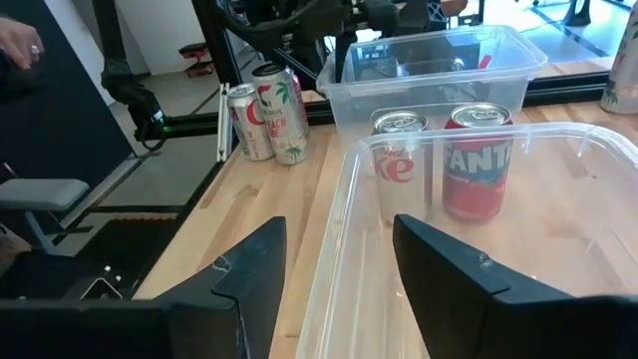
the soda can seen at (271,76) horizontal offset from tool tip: 7 cm left.
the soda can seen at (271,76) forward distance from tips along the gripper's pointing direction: 38 cm.
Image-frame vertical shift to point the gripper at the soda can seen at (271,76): Up.
